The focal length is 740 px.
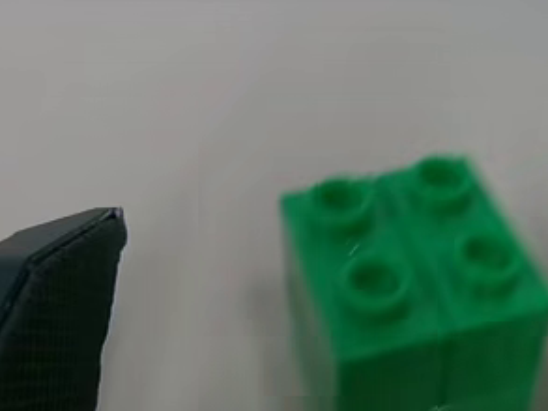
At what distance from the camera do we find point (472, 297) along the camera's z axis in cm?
10.1

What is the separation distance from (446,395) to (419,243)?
2.2 centimetres

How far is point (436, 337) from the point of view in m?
0.097

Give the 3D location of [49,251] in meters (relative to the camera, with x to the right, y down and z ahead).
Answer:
(-0.024, 0.005, 0.081)

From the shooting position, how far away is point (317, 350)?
110 millimetres

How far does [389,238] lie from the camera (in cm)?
11.1

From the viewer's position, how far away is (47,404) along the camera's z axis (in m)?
0.075

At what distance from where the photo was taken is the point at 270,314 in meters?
0.137

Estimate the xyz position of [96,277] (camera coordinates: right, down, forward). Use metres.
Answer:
(-0.022, 0.009, 0.092)

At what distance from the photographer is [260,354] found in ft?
0.437

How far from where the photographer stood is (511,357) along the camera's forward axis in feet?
0.343
